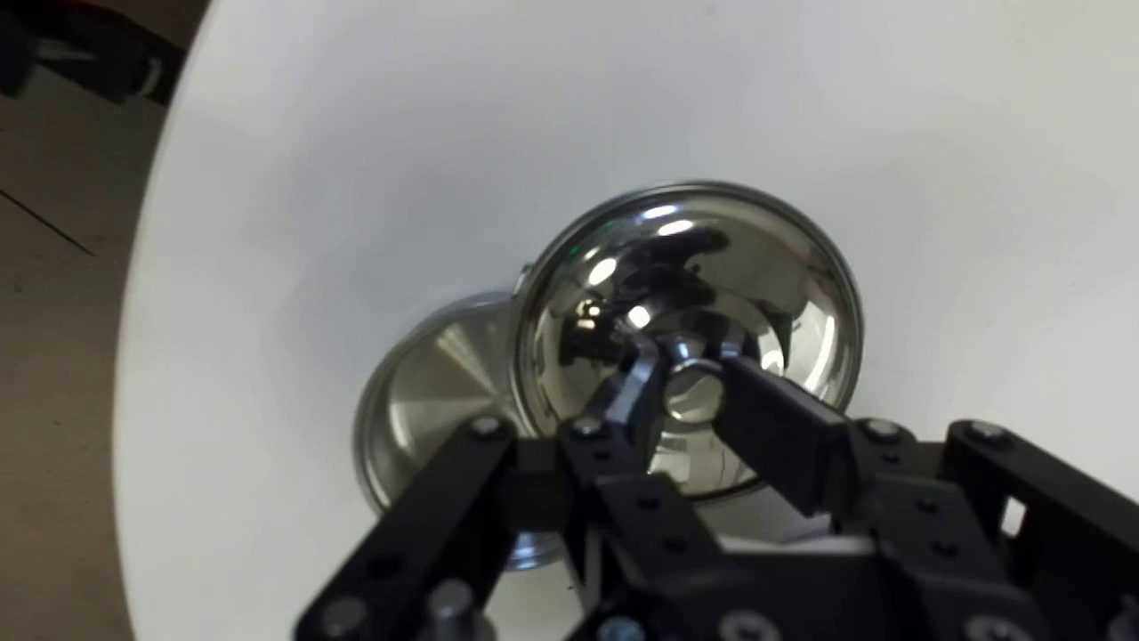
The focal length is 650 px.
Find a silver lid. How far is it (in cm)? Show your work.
Position in the image: (690, 252)
Edge pixels: (535, 263), (849, 396)
Size in pixels = √((849 - 535)² + (396 - 263)²) = 341 px
True size ≈ 9.6 cm
Depth = focal length × true size / size in pixels = 650 × 9.6 / 341 = 18.3 cm
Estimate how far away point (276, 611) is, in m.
0.28
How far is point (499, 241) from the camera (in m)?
0.24
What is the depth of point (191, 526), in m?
0.26
